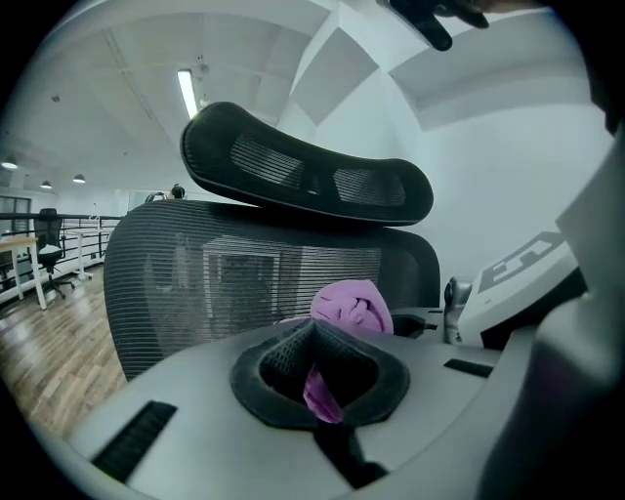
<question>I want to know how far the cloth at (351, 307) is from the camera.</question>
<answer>Looks like 5.3 in.</answer>
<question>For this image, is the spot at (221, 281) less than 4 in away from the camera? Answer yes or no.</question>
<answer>No</answer>
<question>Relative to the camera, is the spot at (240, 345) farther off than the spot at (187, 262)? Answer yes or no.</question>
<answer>No</answer>
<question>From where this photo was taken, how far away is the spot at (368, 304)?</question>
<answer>The spot at (368, 304) sits about 5.4 in away.</answer>
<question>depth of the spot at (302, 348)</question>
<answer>The depth is 3.5 in.</answer>
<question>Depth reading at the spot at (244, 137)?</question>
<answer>I'd say 5.5 in.</answer>
